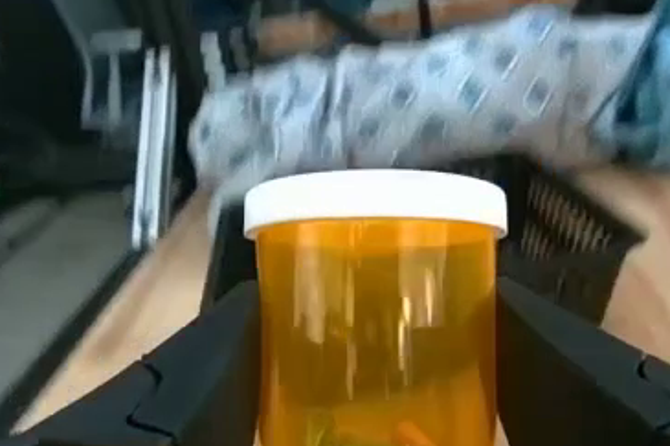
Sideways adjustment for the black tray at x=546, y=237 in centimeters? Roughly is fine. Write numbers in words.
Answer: Right: nine centimetres
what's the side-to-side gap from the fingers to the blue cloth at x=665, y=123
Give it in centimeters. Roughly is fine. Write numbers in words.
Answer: Right: eighteen centimetres
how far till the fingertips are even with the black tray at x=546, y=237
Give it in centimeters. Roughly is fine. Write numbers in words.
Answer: Sixteen centimetres
